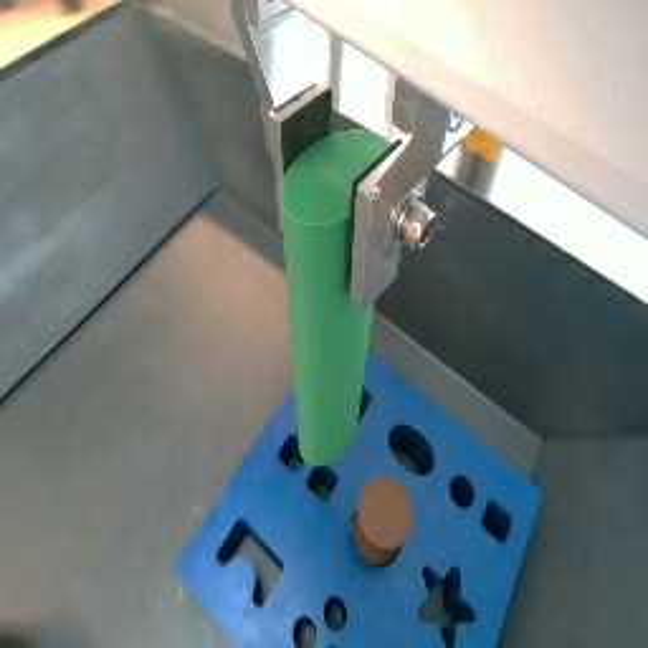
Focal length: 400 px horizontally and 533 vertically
Input: Edge to edge, how wide is the short brown cylinder seen at [383, 515]? Answer in a sentence.
Output: The width across the short brown cylinder seen at [383, 515] works out to 0.040 m.
Input: Determine the distance from the short brown cylinder seen at [383, 515] to the blue board seen at [451, 583]. Answer in a sentence.
Output: From the short brown cylinder seen at [383, 515] to the blue board seen at [451, 583] it is 0.096 m.
Input: What is the depth value of the short brown cylinder seen at [383, 515]? Answer in a sentence.
Output: The image puts the short brown cylinder seen at [383, 515] at a depth of 0.292 m.
